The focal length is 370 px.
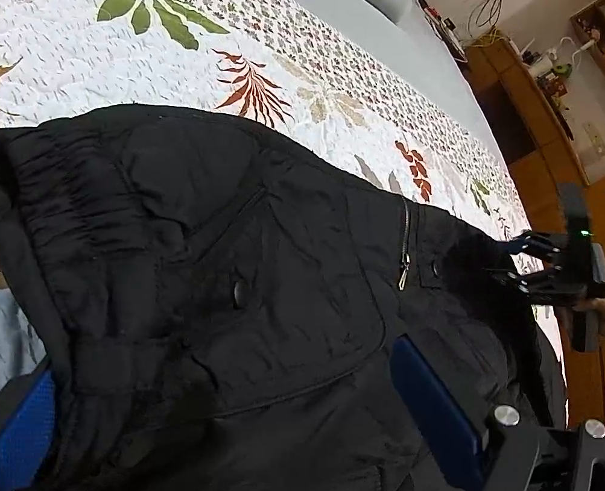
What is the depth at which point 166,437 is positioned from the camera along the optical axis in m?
0.126

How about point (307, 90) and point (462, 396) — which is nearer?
point (462, 396)

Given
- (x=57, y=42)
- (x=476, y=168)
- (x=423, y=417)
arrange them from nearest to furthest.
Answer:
(x=423, y=417) < (x=57, y=42) < (x=476, y=168)

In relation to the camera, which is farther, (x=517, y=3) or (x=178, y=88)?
(x=517, y=3)

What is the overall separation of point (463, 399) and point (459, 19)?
2.411 metres

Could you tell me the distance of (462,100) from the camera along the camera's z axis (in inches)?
34.37

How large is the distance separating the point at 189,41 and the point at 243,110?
0.221 feet

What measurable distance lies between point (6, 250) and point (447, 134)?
66.3 centimetres

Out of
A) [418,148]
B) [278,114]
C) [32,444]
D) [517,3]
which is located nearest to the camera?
[32,444]

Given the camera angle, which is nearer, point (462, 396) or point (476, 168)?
point (462, 396)

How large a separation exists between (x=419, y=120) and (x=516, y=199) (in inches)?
19.44

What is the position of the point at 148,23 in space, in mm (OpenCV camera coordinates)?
(-101, -156, 208)

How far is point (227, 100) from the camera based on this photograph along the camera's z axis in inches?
9.38

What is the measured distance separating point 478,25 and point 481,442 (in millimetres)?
2521

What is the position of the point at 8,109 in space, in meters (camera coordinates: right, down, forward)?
(-0.128, -0.062, 0.118)

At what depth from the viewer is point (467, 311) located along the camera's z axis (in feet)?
1.265

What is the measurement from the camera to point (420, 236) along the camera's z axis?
13.58 inches

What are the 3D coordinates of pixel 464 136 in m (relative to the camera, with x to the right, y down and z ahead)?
(0.343, -0.219, 0.695)

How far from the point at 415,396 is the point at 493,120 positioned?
233.4cm

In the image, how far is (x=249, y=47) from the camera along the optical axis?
11.42 inches

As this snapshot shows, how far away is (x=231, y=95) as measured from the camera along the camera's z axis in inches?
9.64

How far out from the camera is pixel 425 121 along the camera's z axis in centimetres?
55.4

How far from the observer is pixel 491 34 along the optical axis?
6.195 feet
